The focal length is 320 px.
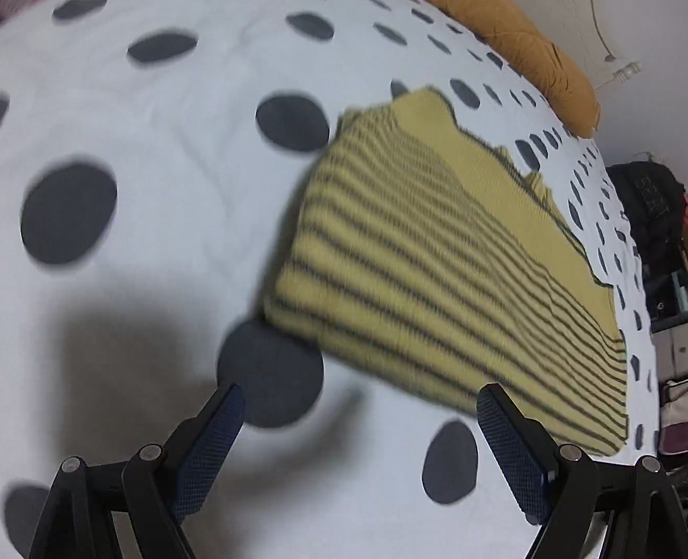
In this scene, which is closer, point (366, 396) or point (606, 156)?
point (366, 396)

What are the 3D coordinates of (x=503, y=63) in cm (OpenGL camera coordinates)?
(45.4, 64.9, -69.8)

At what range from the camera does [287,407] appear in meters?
0.15

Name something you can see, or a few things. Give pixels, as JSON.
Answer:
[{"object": "orange bolster pillow", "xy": [513, 37]}]

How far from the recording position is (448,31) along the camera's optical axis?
21.51 inches

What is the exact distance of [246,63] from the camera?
0.21 metres

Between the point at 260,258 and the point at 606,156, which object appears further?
the point at 606,156

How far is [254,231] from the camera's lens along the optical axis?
177mm

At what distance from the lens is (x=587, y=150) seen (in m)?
0.92

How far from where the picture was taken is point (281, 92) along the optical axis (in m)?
0.22

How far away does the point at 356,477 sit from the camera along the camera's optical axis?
15.3 cm

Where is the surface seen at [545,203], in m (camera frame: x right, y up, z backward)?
(0.261, 0.103, -0.350)

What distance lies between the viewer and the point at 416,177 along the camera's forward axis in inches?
8.93

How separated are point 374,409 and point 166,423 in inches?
4.48

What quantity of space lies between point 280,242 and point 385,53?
31.4cm

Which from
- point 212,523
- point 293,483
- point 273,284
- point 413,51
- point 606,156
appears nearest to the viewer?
point 212,523

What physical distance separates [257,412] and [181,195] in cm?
12.4

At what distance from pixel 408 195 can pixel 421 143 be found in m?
0.07
